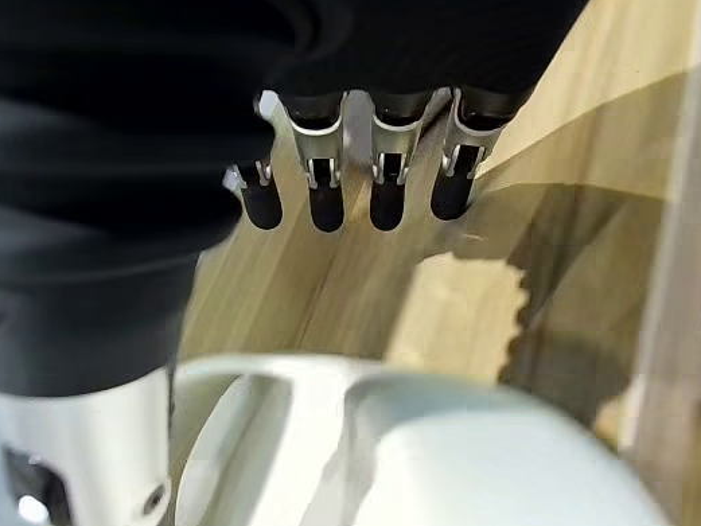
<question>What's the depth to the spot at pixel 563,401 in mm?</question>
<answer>100 mm</answer>
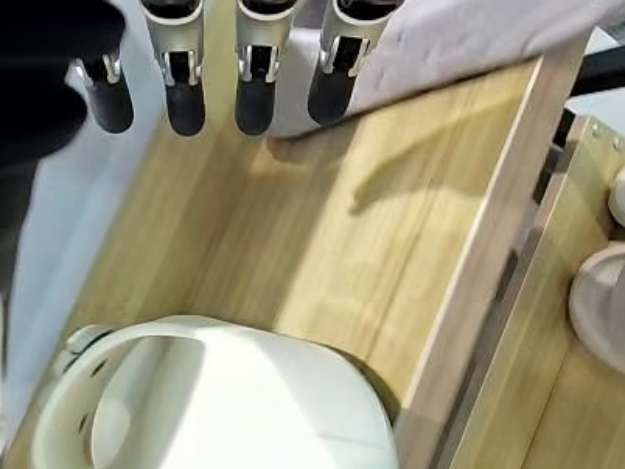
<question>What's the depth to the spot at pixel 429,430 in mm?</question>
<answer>197 mm</answer>
